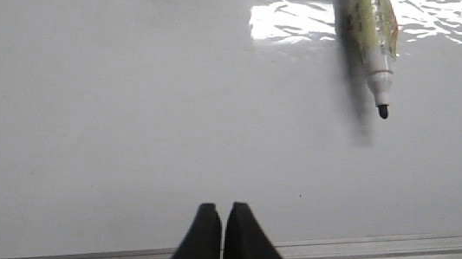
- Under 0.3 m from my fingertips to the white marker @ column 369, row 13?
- Yes
